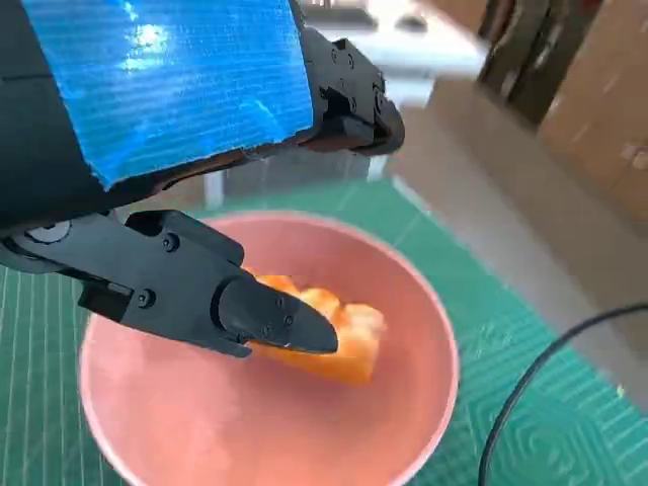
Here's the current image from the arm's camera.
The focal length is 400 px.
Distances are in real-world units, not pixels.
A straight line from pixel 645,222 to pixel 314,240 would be 2180 mm long.
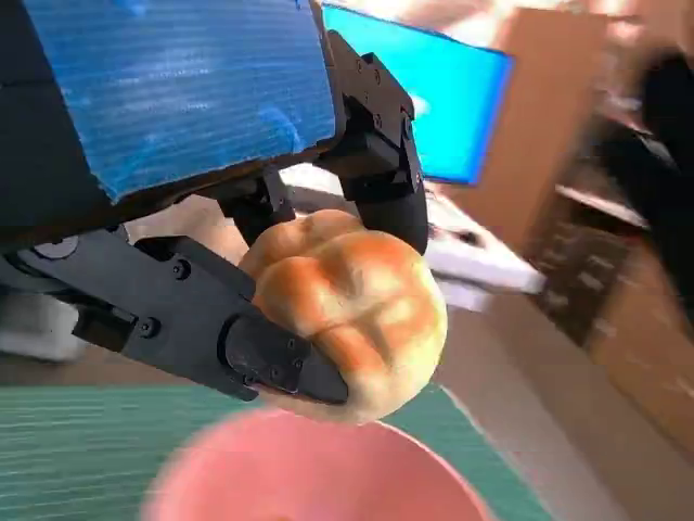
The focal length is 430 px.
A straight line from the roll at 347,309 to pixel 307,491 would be 206 mm long.
